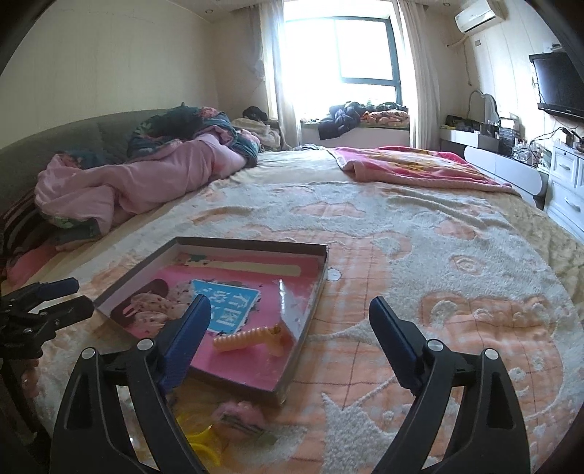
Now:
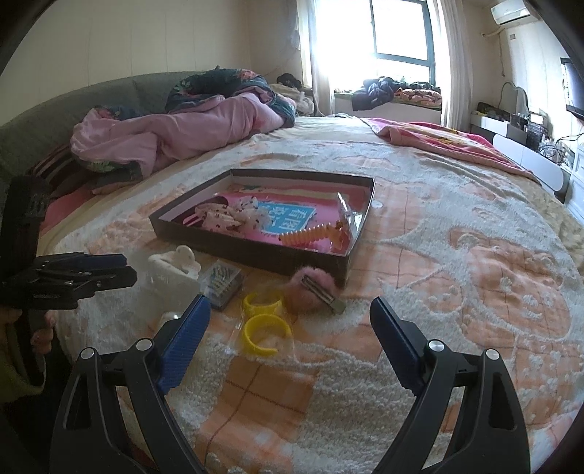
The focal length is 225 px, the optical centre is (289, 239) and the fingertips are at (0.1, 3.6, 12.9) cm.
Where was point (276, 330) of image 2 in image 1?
[206, 456]
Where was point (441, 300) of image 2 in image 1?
[398, 415]
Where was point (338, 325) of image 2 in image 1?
[268, 457]
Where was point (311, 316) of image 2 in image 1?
[242, 443]
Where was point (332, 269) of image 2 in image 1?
[261, 398]
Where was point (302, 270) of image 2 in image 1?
[223, 406]
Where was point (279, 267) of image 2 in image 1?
[211, 381]
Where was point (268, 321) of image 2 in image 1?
[197, 449]
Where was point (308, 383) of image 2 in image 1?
out of view
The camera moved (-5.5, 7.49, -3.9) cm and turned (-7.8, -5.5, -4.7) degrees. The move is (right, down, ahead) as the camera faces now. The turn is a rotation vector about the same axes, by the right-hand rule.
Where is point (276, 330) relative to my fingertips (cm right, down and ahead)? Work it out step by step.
Same point in image 1: (206, 456)
Lens distortion: too large to triangulate
Depth by eye ~ 16.6 cm
Right of the camera ~ -1.0 cm
Down from the camera ~ 7.1 cm
Offset = (right, down, depth) - fingertips = (-1.0, 7.1, 16.6) - (0.1, 3.6, 12.9) = (-1.1, 3.5, 3.7) cm
Between the fingers? no
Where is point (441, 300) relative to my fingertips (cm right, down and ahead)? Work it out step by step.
Same point in image 1: (398, 415)
Lens distortion: too large to triangulate
Depth by eye ~ 17.3 cm
Right of the camera ~ 14.5 cm
Down from the camera ~ 5.9 cm
Offset = (right, down, depth) - fingertips = (14.5, 5.9, 17.3) - (0.1, 3.6, 12.9) = (14.4, 2.3, 4.4) cm
Between the fingers? no
